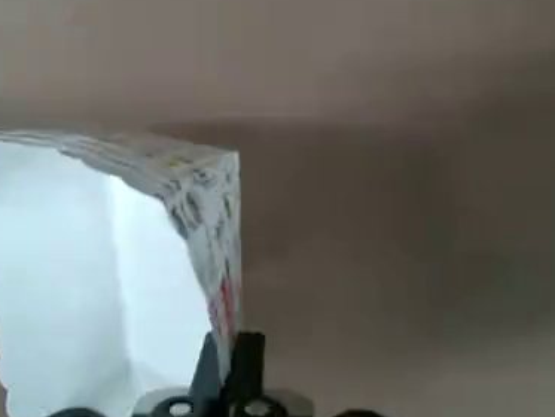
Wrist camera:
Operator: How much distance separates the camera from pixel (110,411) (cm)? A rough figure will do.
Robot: 17 cm
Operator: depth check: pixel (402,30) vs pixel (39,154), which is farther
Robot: pixel (402,30)
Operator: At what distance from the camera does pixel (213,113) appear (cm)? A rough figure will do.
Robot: 20 cm
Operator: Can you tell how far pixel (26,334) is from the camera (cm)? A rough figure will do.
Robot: 16 cm
